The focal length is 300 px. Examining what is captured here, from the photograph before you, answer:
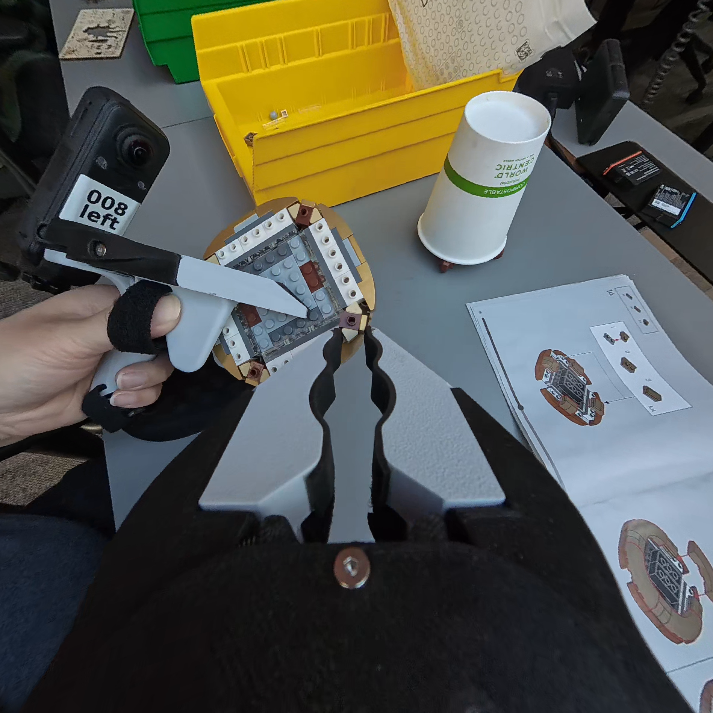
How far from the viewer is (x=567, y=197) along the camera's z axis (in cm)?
36.6

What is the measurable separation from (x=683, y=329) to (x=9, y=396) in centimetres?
51.5

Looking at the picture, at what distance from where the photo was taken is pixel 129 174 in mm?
195

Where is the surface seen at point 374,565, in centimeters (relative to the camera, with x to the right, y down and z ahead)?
(0.3, 3.5, 5.1)

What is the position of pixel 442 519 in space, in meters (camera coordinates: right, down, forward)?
(0.017, 0.033, 0.060)

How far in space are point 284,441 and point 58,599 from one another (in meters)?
0.27

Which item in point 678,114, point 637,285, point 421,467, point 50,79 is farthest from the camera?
point 678,114

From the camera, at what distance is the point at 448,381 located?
0.897 ft

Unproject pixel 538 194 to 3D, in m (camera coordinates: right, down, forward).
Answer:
(0.221, -0.197, 0.367)

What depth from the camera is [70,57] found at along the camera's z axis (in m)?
0.47

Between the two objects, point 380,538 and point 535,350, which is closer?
point 380,538

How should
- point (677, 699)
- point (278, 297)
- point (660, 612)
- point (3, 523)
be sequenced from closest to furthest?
point (677, 699), point (278, 297), point (660, 612), point (3, 523)

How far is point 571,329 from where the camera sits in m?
0.29

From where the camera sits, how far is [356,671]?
0.04 m

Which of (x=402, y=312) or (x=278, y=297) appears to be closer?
(x=278, y=297)

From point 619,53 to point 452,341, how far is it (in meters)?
0.45

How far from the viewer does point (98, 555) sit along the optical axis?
0.780 feet

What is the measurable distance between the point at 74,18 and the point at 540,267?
2.860 feet

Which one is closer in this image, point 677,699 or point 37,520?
point 677,699

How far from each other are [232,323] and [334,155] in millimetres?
220

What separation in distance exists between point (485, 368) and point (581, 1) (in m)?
0.29

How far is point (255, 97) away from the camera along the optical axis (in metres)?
0.39

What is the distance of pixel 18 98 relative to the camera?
24.62 inches
